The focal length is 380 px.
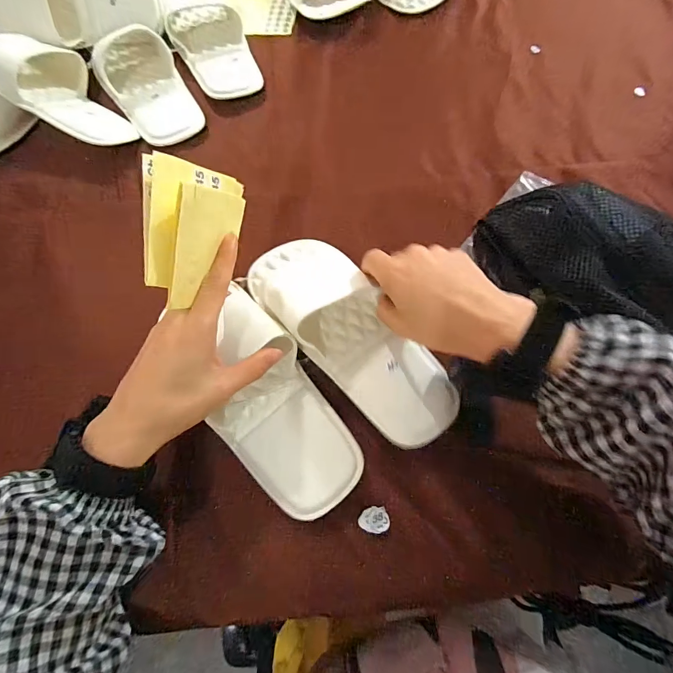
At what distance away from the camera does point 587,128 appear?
1.537 ft

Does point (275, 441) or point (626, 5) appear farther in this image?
point (626, 5)

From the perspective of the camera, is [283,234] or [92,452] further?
[283,234]

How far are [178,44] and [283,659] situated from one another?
0.782 metres

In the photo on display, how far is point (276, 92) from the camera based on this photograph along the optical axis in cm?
50.5

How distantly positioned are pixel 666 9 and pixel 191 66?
69.5 cm

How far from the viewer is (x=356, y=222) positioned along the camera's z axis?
0.435 m

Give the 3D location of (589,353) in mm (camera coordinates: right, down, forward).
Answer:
(150, 10, 225)

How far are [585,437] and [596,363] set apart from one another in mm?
53

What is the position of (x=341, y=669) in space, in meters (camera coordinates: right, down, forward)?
(0.005, 0.291, 0.330)

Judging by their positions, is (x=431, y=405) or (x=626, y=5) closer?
(x=431, y=405)

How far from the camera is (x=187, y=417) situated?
0.871 ft

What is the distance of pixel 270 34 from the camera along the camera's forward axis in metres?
0.553

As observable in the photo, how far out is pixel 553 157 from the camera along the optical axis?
449 mm

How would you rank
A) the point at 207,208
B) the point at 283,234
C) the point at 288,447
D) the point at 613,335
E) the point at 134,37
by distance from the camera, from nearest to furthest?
1. the point at 613,335
2. the point at 207,208
3. the point at 288,447
4. the point at 283,234
5. the point at 134,37

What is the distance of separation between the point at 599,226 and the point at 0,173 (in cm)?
67.6

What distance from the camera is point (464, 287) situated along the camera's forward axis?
266mm

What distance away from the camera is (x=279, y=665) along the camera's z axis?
16.55 inches

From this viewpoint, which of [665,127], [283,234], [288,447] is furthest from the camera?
[665,127]

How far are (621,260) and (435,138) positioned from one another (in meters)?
0.266

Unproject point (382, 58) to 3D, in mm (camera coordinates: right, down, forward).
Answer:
(64, -391, 536)

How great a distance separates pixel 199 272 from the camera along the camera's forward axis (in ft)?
0.911

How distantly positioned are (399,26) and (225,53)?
0.837 feet
